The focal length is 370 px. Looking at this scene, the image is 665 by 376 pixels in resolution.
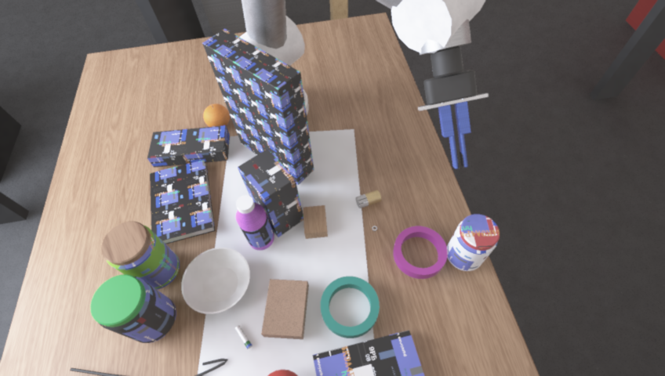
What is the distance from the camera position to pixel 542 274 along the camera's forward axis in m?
1.36

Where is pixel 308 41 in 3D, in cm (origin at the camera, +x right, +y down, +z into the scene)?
(-7.2, -44.2, 112.7)

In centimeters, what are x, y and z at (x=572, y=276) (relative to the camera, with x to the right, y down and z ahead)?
(86.3, 32.1, 135.0)

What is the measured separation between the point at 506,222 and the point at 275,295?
3.658 feet

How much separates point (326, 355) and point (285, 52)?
0.60 metres

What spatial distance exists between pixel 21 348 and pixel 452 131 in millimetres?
869

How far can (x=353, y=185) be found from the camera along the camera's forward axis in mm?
842

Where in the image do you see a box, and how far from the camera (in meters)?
(189, 146), 0.873 meters

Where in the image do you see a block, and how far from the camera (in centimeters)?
(314, 222), 76.7 centimeters

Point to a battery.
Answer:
[368, 199]

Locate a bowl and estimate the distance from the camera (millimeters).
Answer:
(216, 280), 731 millimeters

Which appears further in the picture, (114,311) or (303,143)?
(303,143)

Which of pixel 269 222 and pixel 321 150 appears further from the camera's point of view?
pixel 321 150

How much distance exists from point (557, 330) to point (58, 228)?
4.835ft

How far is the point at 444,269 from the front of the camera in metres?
0.73

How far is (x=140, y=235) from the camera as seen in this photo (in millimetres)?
640

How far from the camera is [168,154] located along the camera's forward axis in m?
0.86

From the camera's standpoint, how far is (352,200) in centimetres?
82.0

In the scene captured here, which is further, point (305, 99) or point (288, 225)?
point (305, 99)

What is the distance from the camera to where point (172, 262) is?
0.72 metres

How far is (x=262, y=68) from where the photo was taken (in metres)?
0.63
